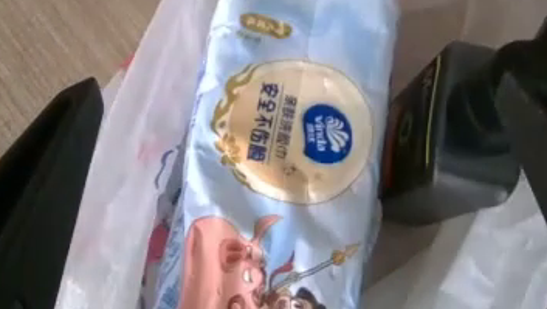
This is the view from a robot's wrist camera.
How far back from the lens is point (17, 106)? Give it in cm. Roughly is fine. Number only.
25
quick q: point (99, 44) under 60cm from the cam? True or false?
True
Where along the depth axis is point (36, 34), counting from the camera? Give it in cm. Roughly is fine. Number only.
25
How far is point (73, 70) from me, looking through this camera? Give it in cm. Roughly is fine. Number only.
25
